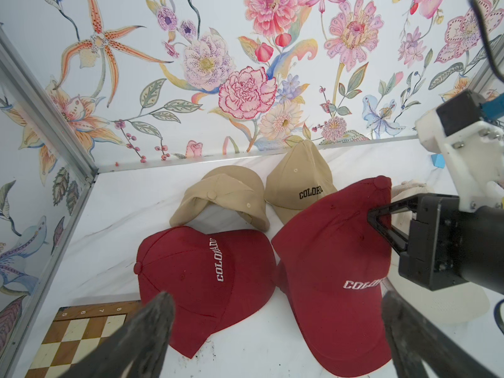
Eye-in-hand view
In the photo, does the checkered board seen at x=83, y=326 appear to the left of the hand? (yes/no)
Yes.
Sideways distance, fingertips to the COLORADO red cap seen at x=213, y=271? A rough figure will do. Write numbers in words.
Left: one hundred three millimetres.
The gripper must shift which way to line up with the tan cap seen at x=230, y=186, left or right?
Left.
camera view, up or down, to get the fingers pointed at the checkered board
Down.
